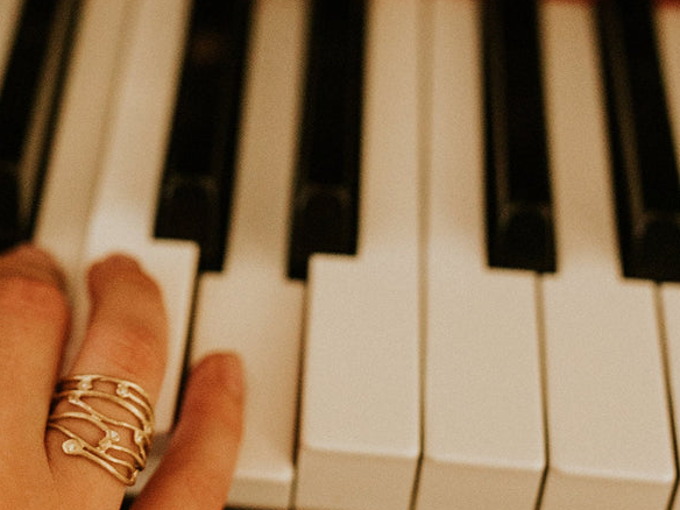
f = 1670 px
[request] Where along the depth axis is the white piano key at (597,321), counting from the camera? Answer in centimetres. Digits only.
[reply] 33.4
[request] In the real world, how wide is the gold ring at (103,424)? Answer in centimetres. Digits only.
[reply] 2.2
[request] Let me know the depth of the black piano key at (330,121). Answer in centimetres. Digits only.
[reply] 36.5
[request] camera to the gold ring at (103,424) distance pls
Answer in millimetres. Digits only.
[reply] 306
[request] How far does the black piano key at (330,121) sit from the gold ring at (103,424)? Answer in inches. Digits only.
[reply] 3.8
